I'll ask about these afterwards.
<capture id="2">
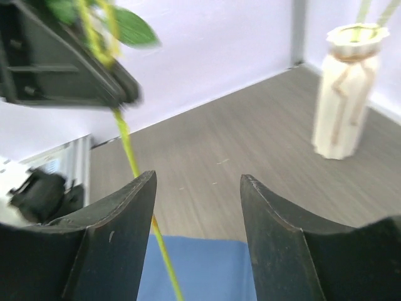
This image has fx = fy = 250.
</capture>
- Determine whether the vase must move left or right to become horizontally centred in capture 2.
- left
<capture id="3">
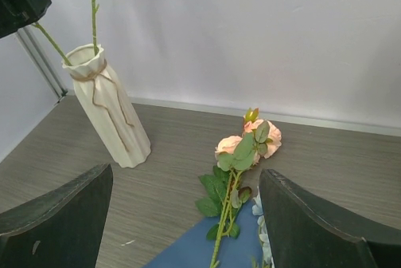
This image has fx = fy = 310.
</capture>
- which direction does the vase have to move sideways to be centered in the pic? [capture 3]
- right
